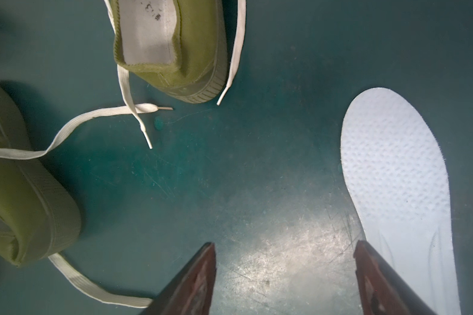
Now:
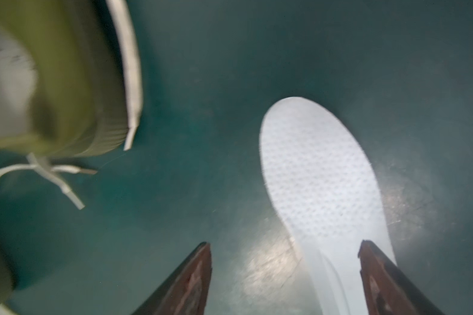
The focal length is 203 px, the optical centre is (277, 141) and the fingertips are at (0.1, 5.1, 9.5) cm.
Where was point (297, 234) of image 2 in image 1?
[362, 211]
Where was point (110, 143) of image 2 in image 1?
[209, 94]
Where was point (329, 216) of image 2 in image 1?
[395, 201]
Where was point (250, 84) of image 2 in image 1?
[342, 70]
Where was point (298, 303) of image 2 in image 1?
[342, 281]
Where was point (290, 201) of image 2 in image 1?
[360, 180]
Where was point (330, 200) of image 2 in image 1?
[398, 186]
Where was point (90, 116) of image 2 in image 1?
[209, 65]
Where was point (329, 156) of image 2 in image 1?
[405, 146]
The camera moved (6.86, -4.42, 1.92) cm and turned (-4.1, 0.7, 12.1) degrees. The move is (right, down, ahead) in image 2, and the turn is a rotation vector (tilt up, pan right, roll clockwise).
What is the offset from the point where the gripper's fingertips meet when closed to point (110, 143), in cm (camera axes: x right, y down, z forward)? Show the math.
In image 1: (209, 94)
Lens distortion: small
Corrected for the turn = (209, 94) rotated by (4.1, -0.7, -12.1) degrees = (195, 94)
Shift in x = 195 − 110 = 85 px
Pixels from centre = 195 − 277 = -82 px
Depth = (focal length × move right − pixels from centre × move ahead) ÷ shift = (203 × 6.86 − (-82) × 1.92) ÷ 85 = (1392.58 − (-157.44)) ÷ 85 = 1550.02 ÷ 85 = 18.2 cm
Right of the camera = (x − centre x) × depth ÷ focal length = (110 − 277) × 18.2 ÷ 203 = -15.0 cm
Down from the camera = (y − centre y) × depth ÷ focal length = (143 − 141) × 18.2 ÷ 203 = 0.2 cm
Offset = (right, down, depth) − fingertips = (-15.0, 0.2, 18.2) − (0.1, 5.1, 9.5) = (-15.1, -4.9, 8.7) cm
Between the fingers? no
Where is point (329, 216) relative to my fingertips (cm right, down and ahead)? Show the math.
In image 1: (395, 201)
Lens distortion: small
Corrected for the turn = (395, 201) rotated by (4.1, -0.7, -12.1) degrees = (398, 160)
Shift in x = 398 − 329 = 69 px
Pixels from centre = 398 − 277 = 121 px
Depth = (focal length × move right − pixels from centre × move ahead) ÷ shift = (203 × 6.86 − 121 × 1.92) ÷ 69 = (1392.58 − 232.32) ÷ 69 = 1160.26 ÷ 69 = 16.8 cm
Right of the camera ≈ 4.3 cm
Down from the camera ≈ 5.8 cm
Offset = (right, down, depth) − fingertips = (4.3, 5.8, 16.8) − (0.1, 5.1, 9.5) = (4.2, 0.7, 7.3) cm
Between the fingers? no
